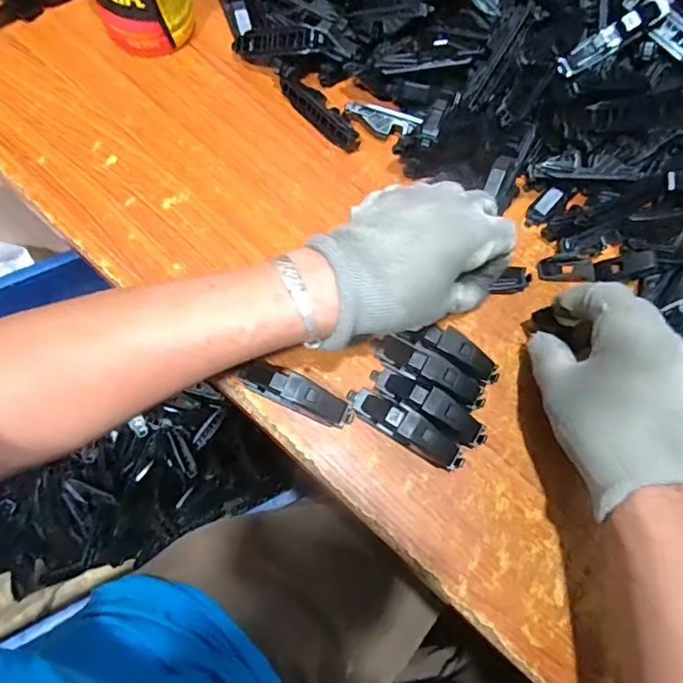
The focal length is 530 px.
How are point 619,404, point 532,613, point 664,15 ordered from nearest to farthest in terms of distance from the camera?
point 619,404, point 532,613, point 664,15

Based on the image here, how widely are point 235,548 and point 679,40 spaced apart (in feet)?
1.627

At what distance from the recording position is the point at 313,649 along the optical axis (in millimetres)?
374

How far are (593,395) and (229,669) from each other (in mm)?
287

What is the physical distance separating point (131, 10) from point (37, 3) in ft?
0.326

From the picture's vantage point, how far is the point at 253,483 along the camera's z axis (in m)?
0.772

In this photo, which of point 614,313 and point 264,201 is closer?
point 614,313

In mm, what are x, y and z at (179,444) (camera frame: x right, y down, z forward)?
(-234, 149, 769)

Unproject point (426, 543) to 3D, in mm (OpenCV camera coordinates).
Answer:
(52, 124, 325)

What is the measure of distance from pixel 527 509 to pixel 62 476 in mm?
651

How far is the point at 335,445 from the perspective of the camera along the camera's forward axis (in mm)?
341

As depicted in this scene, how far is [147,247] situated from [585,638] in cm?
37.8

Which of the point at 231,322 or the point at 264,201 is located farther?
the point at 264,201

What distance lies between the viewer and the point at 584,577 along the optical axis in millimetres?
326

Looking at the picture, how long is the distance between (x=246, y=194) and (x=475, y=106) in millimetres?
182

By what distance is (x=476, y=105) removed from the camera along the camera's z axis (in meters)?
0.392

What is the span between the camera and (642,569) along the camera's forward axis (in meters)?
0.248

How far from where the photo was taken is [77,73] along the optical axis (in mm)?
420

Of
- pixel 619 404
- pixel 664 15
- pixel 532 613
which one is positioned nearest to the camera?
pixel 619 404

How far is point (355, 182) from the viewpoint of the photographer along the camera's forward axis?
1.337ft

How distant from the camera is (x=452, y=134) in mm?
398

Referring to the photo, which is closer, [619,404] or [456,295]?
[619,404]

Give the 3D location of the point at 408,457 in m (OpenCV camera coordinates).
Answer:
(0.043, 0.075, 0.341)
